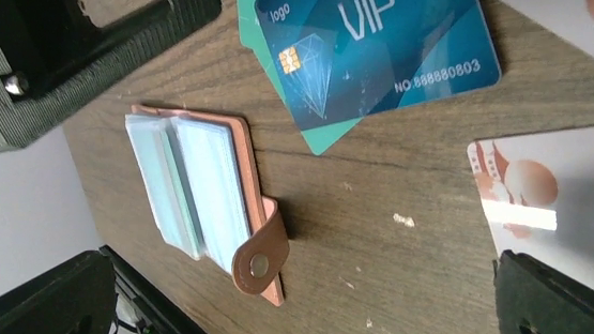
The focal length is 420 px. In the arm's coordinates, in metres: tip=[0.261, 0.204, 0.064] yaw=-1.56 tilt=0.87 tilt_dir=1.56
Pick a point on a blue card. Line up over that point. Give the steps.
Blue card: at (376, 9)
Spot straight below the gripper: (437, 196)
Offset right in the image ≈ -0.025 m
Offset up in the image ≈ 0.052 m
Image right, in the arm's axes = (cos(yaw), sin(yaw)) = (cos(-1.56), sin(-1.56)) = (0.011, -1.000)
Image up, in the arm's axes = (-sin(yaw), cos(yaw)) = (1.000, 0.011)
Move = offset right × image right + offset up × image up = -0.025 × (0.011, -1.000) + 0.052 × (1.000, 0.011) = (0.052, 0.026) m
Goal = tip + move = (0.261, 0.204) + (0.052, 0.026) = (0.313, 0.230) m
Length of the move = √(0.052² + 0.026²) = 0.058 m
Lined up to begin with (within 0.02 m)? 0.058 ≥ 0.02, so no
